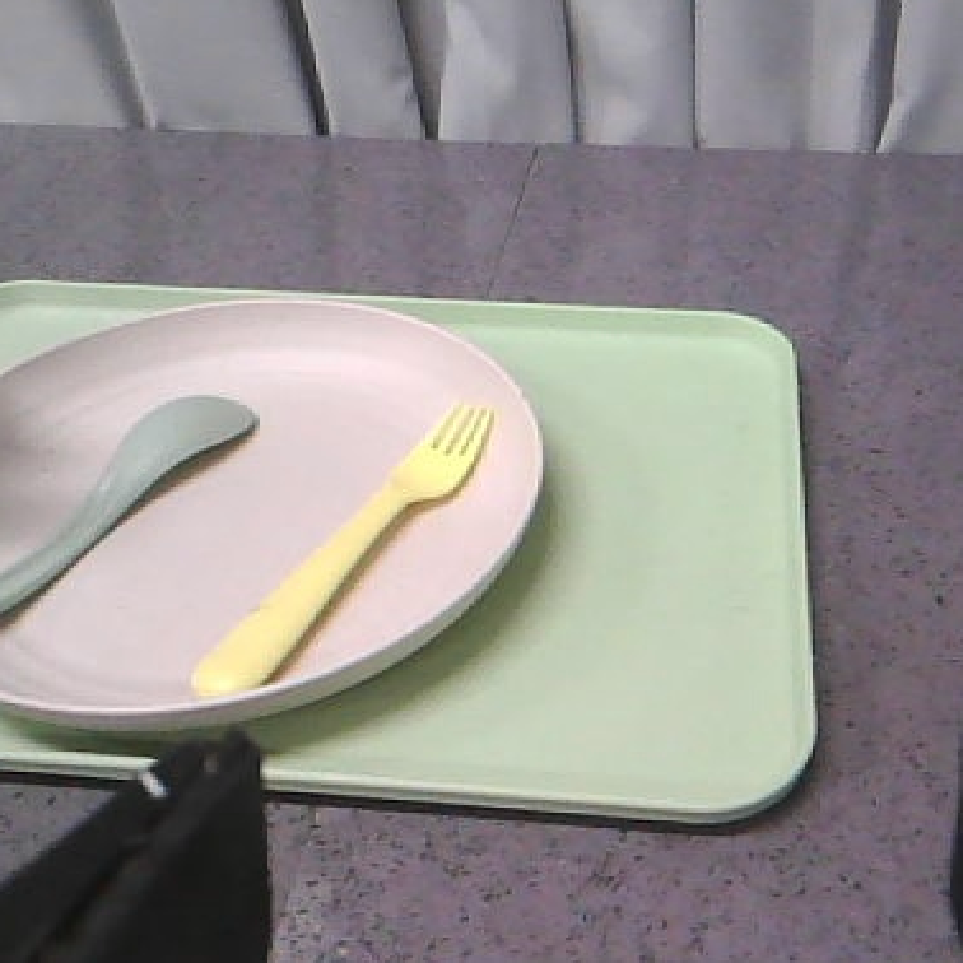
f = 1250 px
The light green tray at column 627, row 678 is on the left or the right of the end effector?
right
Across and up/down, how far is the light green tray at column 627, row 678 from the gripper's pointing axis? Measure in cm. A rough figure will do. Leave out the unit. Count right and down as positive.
(1, 13)
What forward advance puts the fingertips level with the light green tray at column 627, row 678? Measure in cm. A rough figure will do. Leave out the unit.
25
